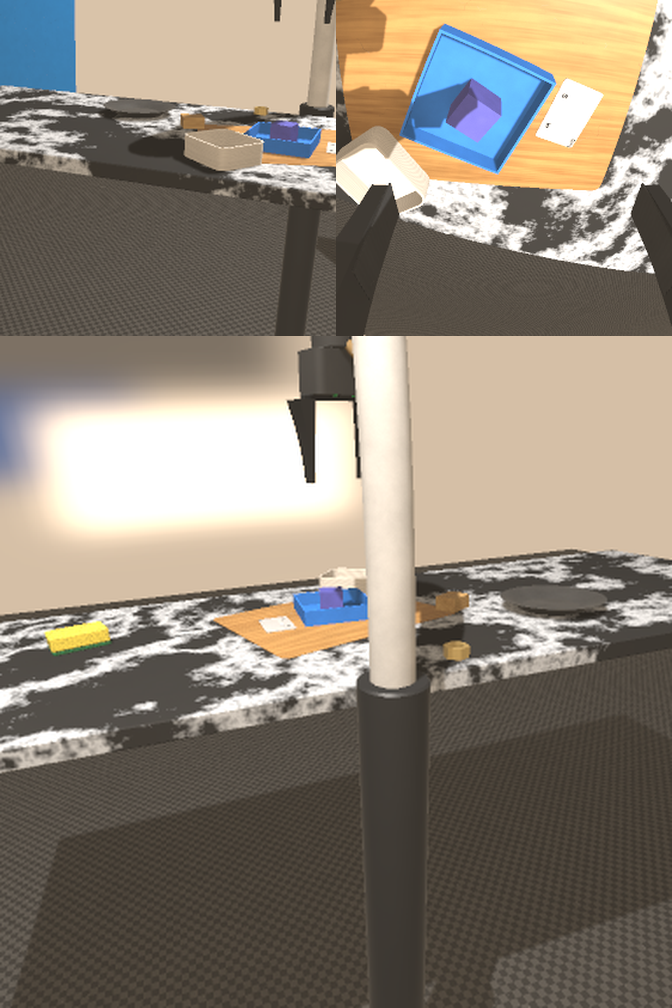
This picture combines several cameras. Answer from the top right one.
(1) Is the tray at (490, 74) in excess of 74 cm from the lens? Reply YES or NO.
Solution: NO
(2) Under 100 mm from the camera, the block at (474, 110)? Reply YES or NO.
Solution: NO
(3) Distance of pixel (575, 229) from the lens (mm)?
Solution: 502 mm
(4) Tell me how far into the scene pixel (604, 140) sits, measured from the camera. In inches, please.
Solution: 15.1 in
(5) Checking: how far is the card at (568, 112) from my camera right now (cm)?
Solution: 35.6 cm
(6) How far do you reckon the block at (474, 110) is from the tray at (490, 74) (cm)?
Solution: 5.1 cm
